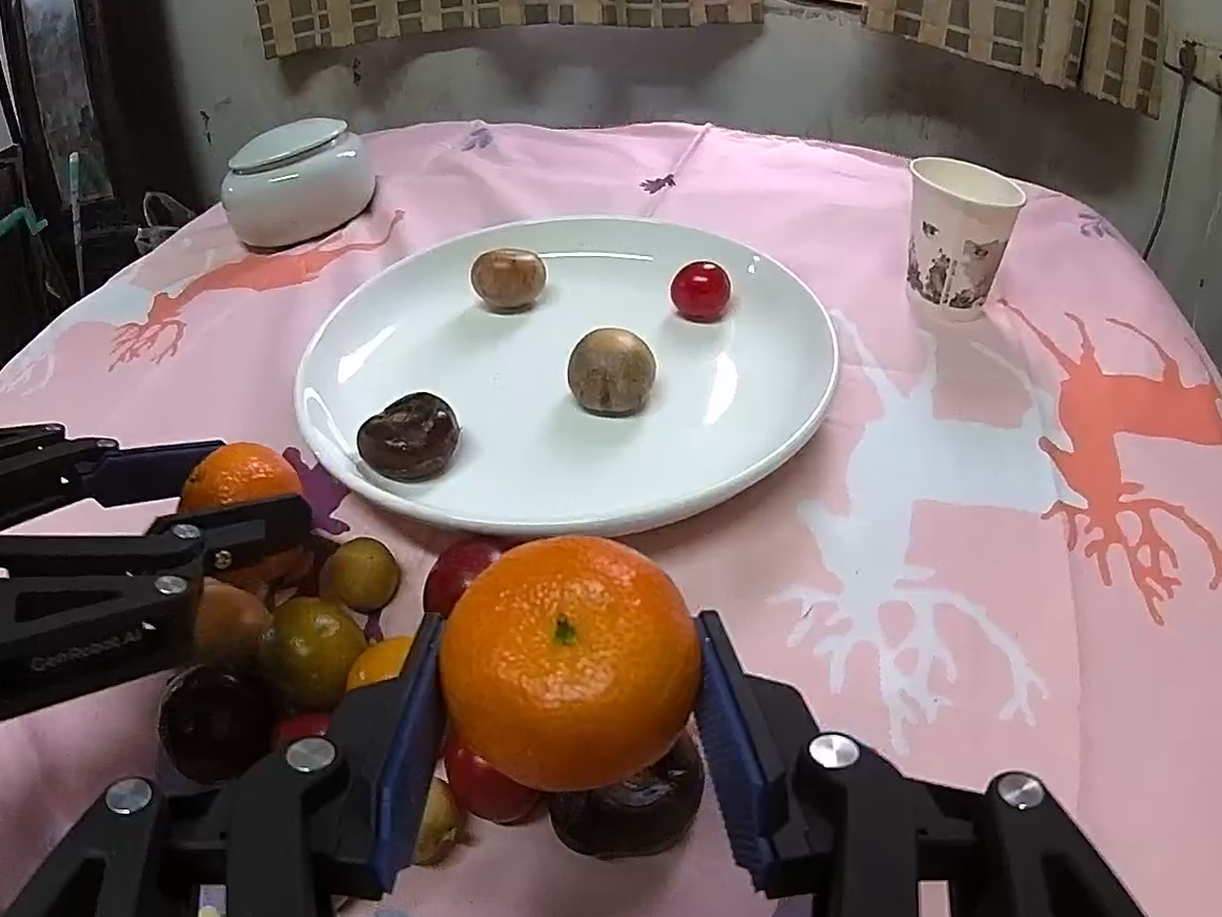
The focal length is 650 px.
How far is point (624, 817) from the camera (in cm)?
15.4
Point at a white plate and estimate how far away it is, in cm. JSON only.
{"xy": [744, 389], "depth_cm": 29.6}
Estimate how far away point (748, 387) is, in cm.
29.6
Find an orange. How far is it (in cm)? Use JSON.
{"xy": [569, 660], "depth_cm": 9.3}
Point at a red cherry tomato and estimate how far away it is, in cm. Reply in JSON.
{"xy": [703, 284], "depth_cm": 32.7}
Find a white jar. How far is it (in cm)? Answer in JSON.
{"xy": [299, 179], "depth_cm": 44.9}
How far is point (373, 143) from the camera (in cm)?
63.2
